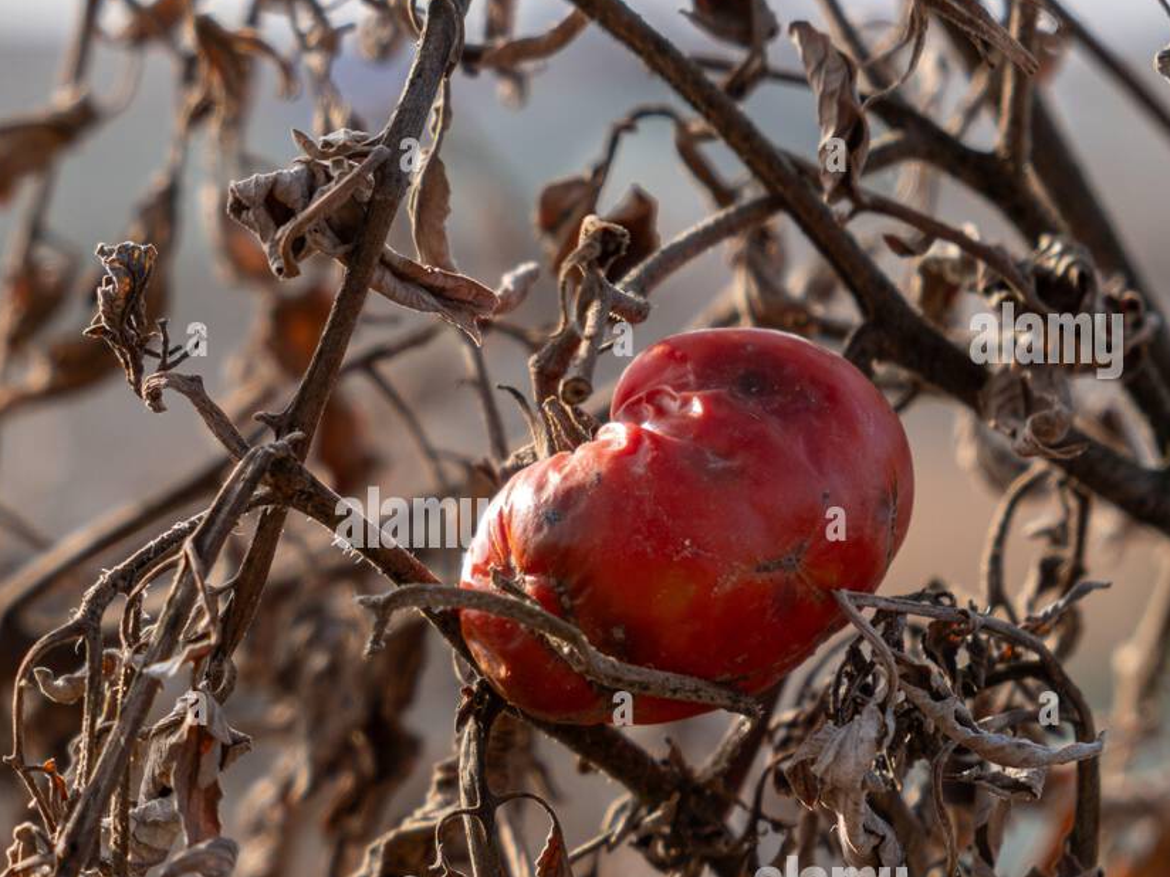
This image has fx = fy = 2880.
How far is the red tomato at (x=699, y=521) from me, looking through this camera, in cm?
33.7 centimetres
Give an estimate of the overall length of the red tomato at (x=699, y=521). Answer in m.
0.057 metres
